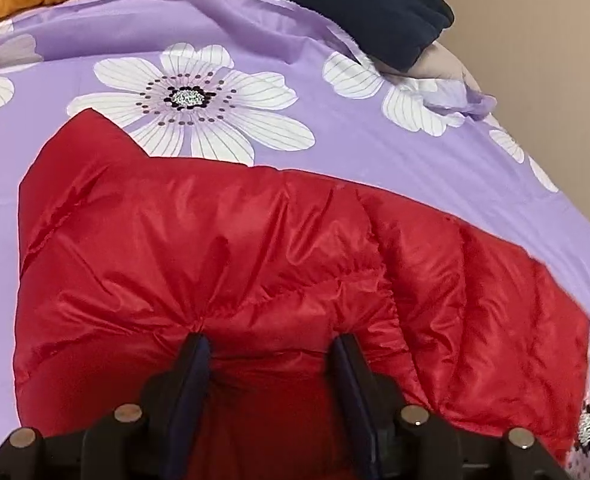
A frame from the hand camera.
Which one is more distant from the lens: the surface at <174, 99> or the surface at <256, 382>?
the surface at <174, 99>
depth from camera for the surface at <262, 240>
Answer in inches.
5.1 inches
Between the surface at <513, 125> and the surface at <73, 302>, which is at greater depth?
the surface at <513, 125>
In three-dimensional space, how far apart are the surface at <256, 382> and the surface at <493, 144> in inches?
19.2 inches
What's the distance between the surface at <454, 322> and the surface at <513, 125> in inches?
38.0 inches
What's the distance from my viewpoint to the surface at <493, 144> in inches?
17.9 inches
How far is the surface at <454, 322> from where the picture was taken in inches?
5.1 inches
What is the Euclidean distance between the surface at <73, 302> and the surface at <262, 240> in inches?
2.7 inches
